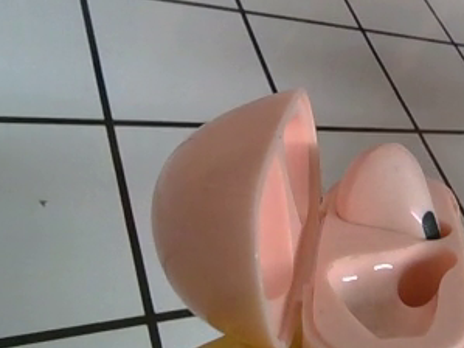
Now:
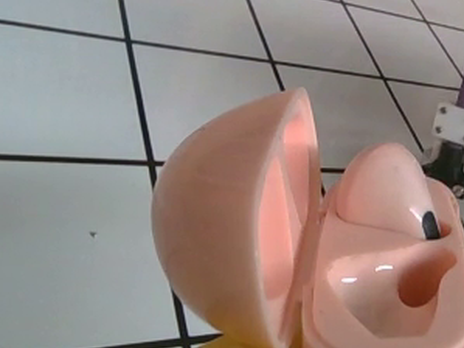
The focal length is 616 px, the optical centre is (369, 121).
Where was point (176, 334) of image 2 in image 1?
[140, 312]
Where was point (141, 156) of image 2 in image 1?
[98, 114]
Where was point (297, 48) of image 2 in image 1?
out of view
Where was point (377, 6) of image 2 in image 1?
out of view
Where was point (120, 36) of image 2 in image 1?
out of view
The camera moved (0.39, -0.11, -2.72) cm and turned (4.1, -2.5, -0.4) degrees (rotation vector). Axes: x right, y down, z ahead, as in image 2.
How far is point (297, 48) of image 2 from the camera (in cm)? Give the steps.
Match in image 1: out of view, so can't triangulate
Depth by eye ≈ 46.6 cm
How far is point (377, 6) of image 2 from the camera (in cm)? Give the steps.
Match in image 1: out of view, so can't triangulate
Depth by eye ≈ 58.5 cm
